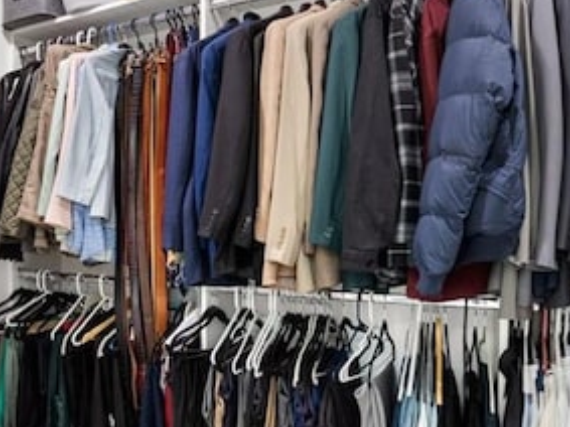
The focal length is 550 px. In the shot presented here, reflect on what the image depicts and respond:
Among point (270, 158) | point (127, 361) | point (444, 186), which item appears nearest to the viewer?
point (444, 186)

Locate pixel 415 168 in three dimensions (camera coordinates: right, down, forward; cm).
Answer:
(28, -10, 136)

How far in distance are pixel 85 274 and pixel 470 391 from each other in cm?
153

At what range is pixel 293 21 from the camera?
1569 mm

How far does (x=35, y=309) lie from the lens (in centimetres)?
213

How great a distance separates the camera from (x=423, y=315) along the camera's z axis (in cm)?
195

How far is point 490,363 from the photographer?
1.79 meters

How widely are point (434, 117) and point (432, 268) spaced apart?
12.9 inches

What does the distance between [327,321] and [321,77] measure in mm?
856

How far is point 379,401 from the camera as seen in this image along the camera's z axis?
1.66m

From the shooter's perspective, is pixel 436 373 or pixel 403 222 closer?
pixel 403 222

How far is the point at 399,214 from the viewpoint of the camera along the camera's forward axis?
1330 millimetres

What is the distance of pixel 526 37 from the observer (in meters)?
1.36

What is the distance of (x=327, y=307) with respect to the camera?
204cm

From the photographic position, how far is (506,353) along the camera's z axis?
160 cm

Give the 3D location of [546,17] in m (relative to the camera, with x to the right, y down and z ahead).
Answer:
(0.54, -0.42, 1.35)

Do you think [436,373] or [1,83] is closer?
[436,373]

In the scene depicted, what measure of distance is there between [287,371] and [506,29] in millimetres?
1078

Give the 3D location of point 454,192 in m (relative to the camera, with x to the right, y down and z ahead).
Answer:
(0.32, -0.04, 1.20)

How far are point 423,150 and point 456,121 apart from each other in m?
0.17

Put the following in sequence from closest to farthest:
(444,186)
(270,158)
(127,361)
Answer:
1. (444,186)
2. (270,158)
3. (127,361)

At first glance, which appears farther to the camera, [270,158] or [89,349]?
[89,349]

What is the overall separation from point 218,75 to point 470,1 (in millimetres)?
680
